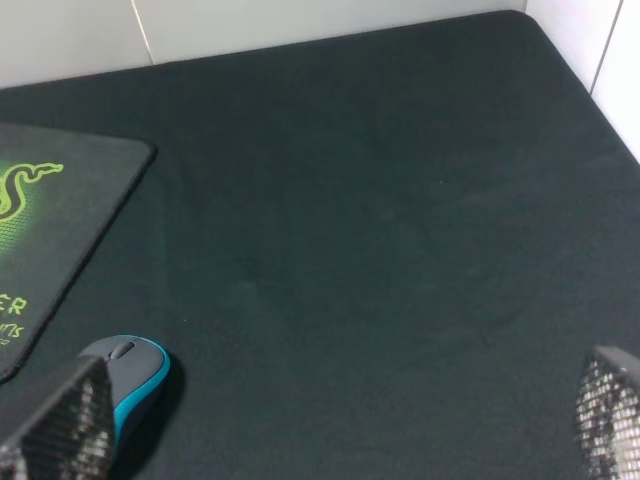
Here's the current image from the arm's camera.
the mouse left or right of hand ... left
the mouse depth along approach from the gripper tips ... 22.3 cm
